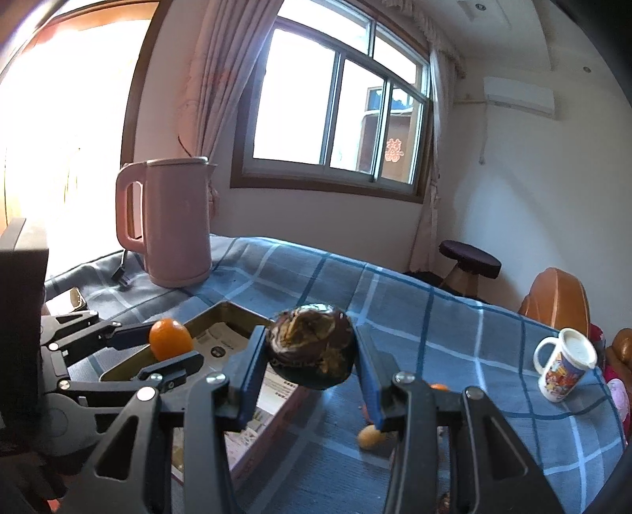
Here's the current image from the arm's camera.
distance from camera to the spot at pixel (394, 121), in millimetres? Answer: Roughly 1742 millimetres
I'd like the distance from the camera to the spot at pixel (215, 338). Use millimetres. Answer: Roughly 292 millimetres
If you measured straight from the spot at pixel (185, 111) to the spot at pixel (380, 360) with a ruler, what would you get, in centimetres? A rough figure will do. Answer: Roughly 113 centimetres
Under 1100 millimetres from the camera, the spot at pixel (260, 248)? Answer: Yes
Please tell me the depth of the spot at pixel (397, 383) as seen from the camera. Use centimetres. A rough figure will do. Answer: Roughly 7 centimetres
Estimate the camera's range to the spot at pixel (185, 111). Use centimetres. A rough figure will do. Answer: Roughly 77 centimetres
